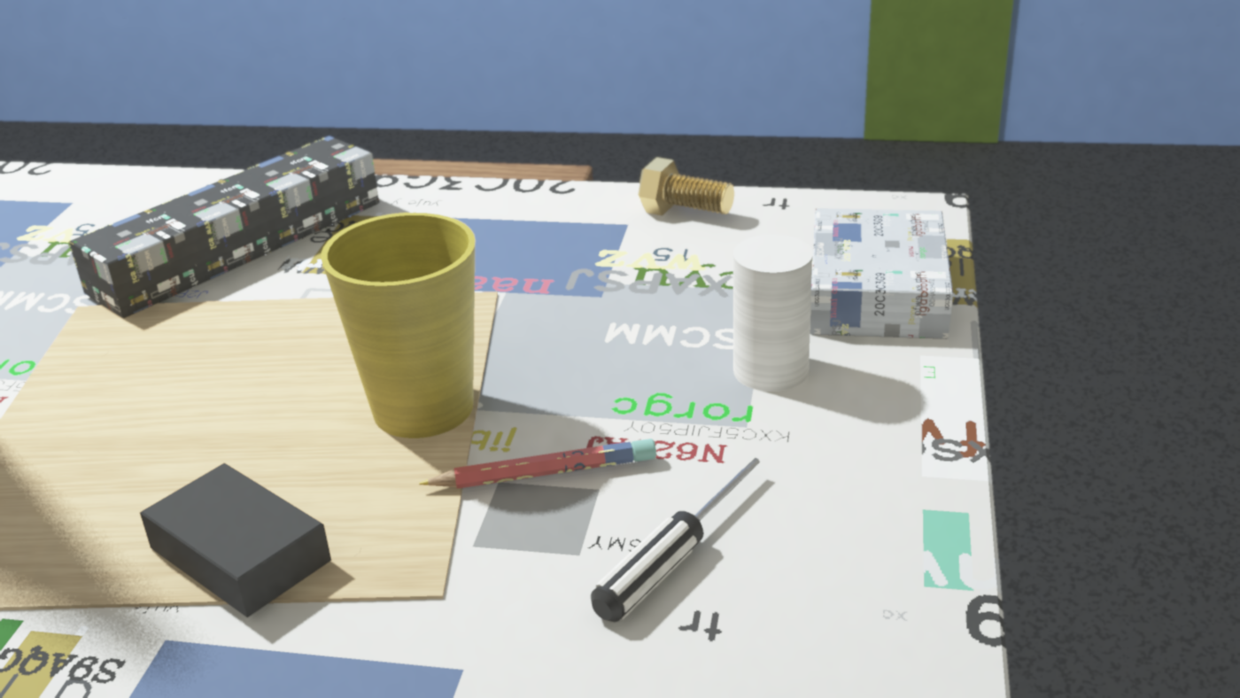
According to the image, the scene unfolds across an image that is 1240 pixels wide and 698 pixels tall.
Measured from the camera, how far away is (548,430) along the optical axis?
67.5cm

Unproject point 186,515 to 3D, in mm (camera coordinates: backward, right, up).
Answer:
(-592, -190, -73)

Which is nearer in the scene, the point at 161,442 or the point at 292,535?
the point at 292,535

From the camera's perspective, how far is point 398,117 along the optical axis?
3.137 m

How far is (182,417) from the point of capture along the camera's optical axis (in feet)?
2.283

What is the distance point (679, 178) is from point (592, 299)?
122 mm

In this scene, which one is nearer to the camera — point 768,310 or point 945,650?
point 945,650

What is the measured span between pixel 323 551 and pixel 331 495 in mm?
50

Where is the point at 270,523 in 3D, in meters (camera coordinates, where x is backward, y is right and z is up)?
(-0.584, -0.151, -0.076)

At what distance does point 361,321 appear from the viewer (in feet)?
2.064

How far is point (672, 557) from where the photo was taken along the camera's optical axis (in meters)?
0.572

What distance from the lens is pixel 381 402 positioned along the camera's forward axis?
26.03 inches

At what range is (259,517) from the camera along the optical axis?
0.588 meters

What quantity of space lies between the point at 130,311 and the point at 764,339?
37.4cm

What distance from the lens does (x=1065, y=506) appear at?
6.219ft

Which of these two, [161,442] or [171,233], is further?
[171,233]

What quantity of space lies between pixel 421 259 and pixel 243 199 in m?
0.202
